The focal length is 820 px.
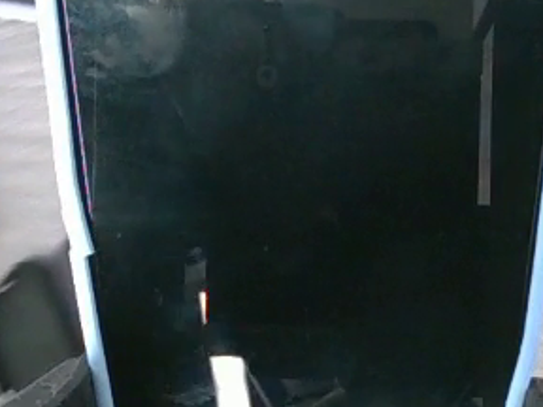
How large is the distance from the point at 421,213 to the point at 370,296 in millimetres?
16

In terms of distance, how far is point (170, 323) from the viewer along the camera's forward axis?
13.6 centimetres

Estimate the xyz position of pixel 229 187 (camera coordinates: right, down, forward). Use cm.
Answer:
(-0.6, -0.2, 12.8)

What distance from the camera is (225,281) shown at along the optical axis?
133 millimetres

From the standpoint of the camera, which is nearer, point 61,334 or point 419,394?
point 419,394

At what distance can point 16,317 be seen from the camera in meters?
0.430

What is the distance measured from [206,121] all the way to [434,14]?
0.120ft

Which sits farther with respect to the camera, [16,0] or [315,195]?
[16,0]

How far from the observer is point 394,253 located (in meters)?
0.129

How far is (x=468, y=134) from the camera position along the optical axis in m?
0.122

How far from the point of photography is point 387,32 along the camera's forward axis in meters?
0.118

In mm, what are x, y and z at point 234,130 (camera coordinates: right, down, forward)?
(-5, -11, 125)

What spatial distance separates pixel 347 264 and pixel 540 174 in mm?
33

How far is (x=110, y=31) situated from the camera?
0.121 metres

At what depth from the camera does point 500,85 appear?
119mm

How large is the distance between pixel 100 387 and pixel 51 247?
0.292 m

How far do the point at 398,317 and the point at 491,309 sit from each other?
0.050 ft

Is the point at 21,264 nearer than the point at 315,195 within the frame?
No

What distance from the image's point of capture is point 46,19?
12.1 centimetres

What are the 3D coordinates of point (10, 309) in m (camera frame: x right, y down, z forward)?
(-0.136, 0.057, 0.433)

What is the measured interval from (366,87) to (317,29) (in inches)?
0.43
